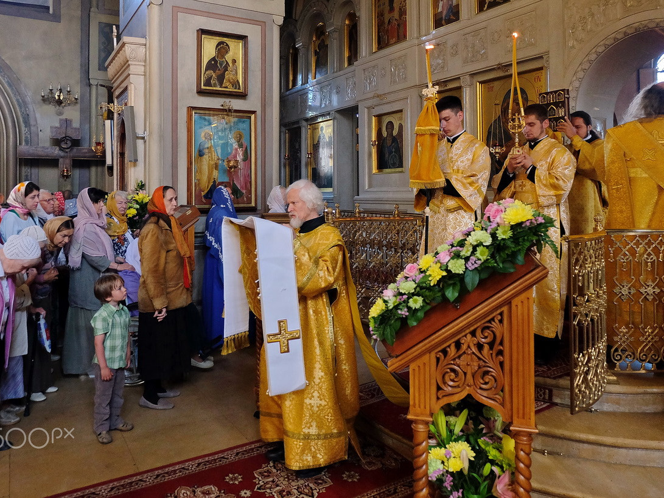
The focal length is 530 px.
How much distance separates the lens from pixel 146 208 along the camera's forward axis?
5.33 m

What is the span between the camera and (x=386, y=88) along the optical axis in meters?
10.6

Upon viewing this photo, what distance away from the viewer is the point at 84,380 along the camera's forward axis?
5119 mm

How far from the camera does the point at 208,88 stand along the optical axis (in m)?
6.68

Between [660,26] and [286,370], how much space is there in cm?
622

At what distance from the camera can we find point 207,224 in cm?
618

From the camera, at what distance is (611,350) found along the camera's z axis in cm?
361

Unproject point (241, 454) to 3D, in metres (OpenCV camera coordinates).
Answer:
(-0.59, 1.35, 3.52)

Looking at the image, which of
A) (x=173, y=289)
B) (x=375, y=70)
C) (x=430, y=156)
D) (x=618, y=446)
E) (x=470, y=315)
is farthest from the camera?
(x=375, y=70)

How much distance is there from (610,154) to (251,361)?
393 cm

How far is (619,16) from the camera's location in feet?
22.0

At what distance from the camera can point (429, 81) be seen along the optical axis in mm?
3032

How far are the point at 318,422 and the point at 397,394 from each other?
1.83 ft

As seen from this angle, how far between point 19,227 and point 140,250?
1328 millimetres

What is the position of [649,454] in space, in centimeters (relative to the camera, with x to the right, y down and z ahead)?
(171, 111, 290)

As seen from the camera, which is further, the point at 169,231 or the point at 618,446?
the point at 169,231

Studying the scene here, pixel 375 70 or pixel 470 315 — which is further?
pixel 375 70

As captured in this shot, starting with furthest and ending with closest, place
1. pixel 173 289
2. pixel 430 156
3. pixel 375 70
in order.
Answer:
pixel 375 70, pixel 173 289, pixel 430 156

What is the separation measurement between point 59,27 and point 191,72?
679cm

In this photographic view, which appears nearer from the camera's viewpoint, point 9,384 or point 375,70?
point 9,384

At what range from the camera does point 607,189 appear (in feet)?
13.7

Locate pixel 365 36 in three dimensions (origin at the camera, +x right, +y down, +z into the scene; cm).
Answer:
(70, -444, 1120)

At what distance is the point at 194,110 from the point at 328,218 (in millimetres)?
2208
